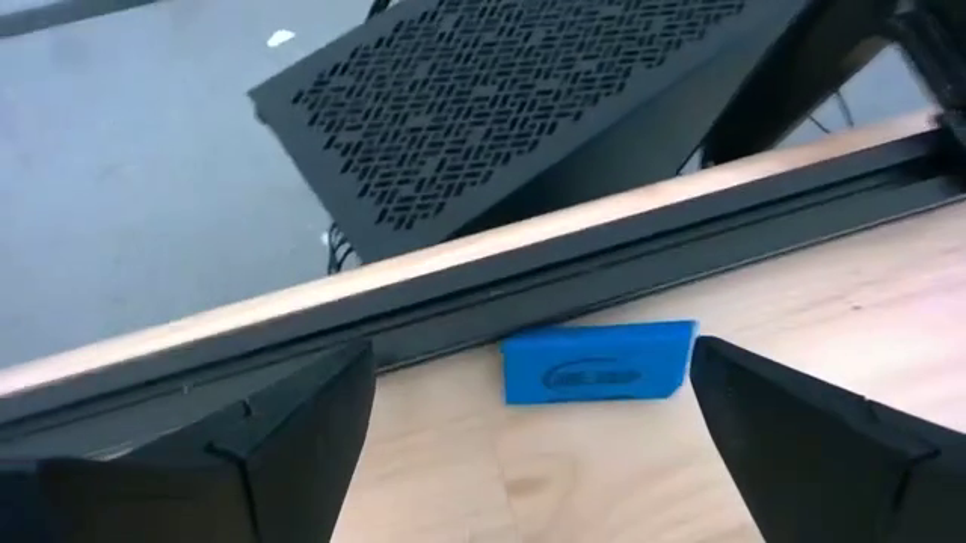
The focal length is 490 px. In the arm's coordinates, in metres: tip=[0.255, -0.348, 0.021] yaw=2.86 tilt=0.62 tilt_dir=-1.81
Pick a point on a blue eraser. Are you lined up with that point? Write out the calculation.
Blue eraser: at (601, 362)
Going straight down, the gripper lands at: (528, 361)
Offset right in the picture ≈ 0.019 m
Offset up in the picture ≈ 0.000 m
Picture right, in the arm's axes = (cos(yaw), sin(yaw)) = (cos(2.86), sin(2.86)) = (-0.961, 0.278)
Picture up, in the arm's axes = (-sin(yaw), cos(yaw)) = (-0.278, -0.961)
Move = offset right · picture right + offset up · picture up = 0.019 · (-0.961, 0.278) + 0.000 · (-0.278, -0.961) = (-0.018, 0.005) m
Target = tip + move = (0.255, -0.348) + (-0.018, 0.005) = (0.237, -0.343) m
Distance to move = √((-0.018)² + 0.005²) = 0.019 m
Lined up (within 0.02 m)? 0.019 < 0.02, so yes
